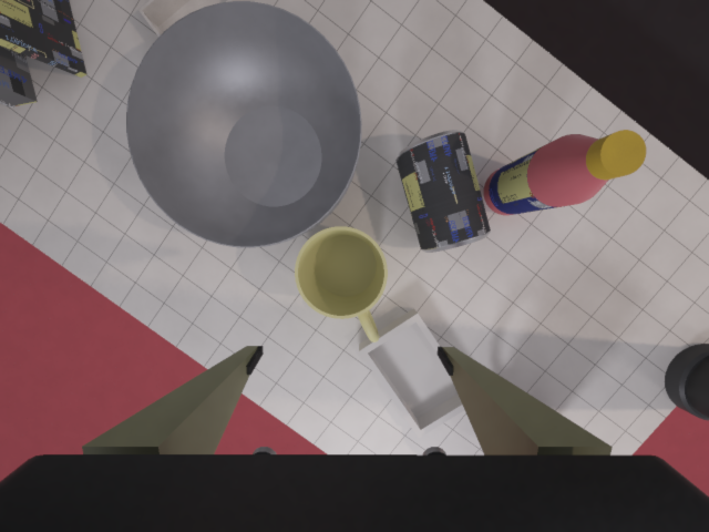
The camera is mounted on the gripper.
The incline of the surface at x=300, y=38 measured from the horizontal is 82°.
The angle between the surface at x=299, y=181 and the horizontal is 0°.
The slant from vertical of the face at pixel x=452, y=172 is 84°.
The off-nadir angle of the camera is 5°.
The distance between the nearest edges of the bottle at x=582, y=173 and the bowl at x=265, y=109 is 0.149 metres.
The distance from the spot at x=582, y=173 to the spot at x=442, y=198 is 0.106 metres.
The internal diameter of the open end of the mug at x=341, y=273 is 0.082 metres.
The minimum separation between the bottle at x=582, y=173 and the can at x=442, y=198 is 0.021 metres.
